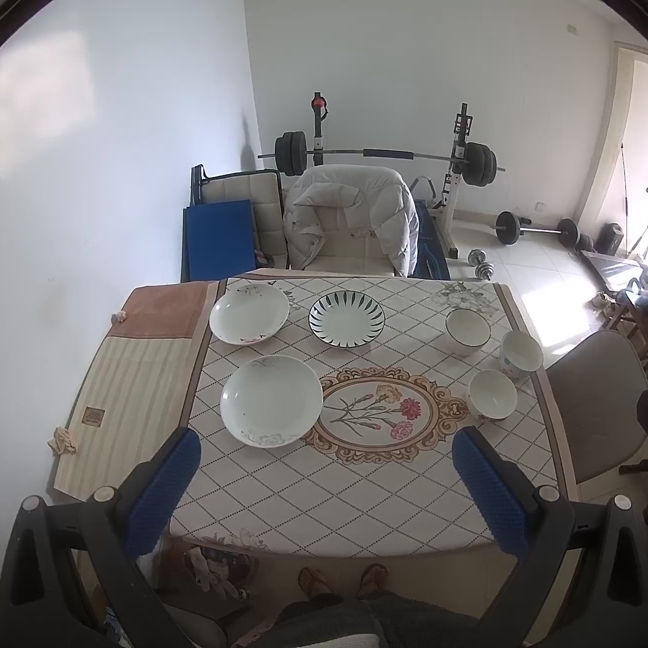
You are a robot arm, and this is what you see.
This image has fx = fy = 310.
Input: At which pixel can you see a barbell rack, and how far away, in centimetres? Not visible? Then just say can't see it.
Output: (384, 154), 174.9 centimeters
Input: Point to the striped mat. Not visible? Then just say can't see it.
Output: (123, 389)
Input: Where in the image can you see a green-striped plate? Not visible? Then just say can't see it.
Output: (346, 317)
